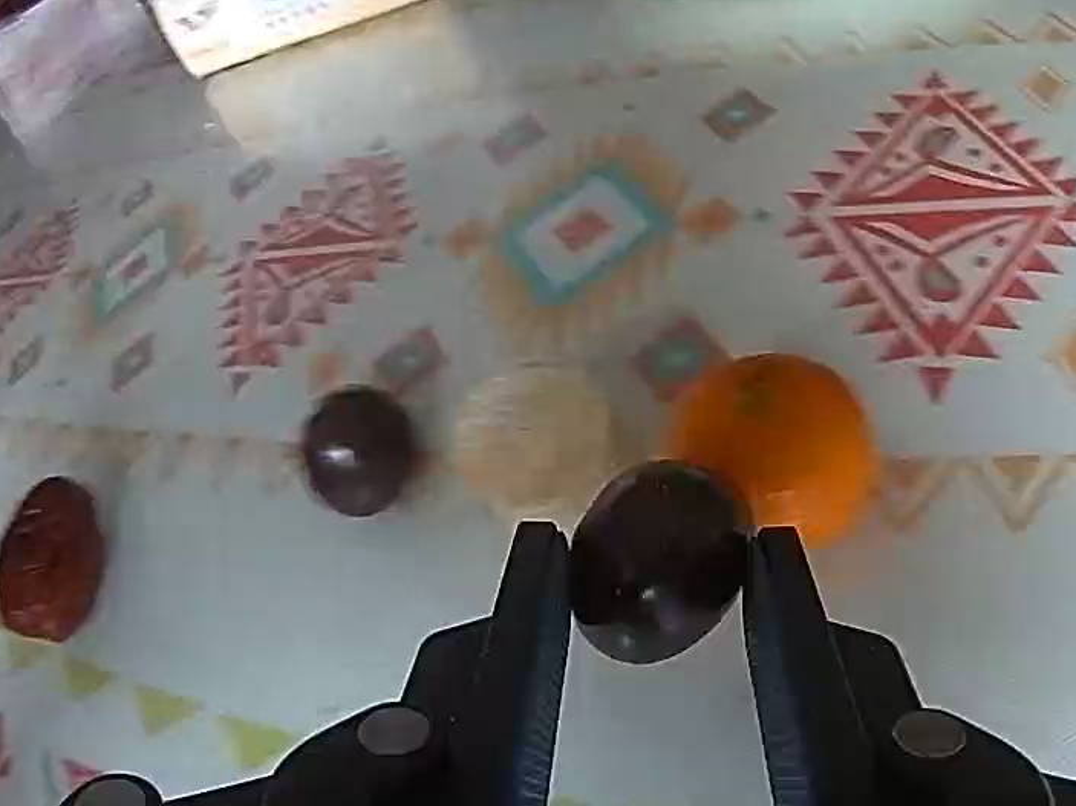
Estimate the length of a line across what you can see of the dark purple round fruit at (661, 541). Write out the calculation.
Physical span ≈ 2.6 cm
Edge pixels: (661, 461), (661, 661)
Span in pixels = 661 − 461 = 200 px
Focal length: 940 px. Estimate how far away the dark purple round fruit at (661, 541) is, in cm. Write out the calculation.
Depth = focal length × physical span / span in pixels = 940 × 2.6 / 200 = 12.2 cm
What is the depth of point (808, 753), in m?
0.073
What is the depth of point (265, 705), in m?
0.172
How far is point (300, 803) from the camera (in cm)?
6.3
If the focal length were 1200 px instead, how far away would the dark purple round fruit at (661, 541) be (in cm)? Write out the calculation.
Depth = focal length × physical span / span in pixels = 1200 × 2.6 / 200 = 15.6 cm
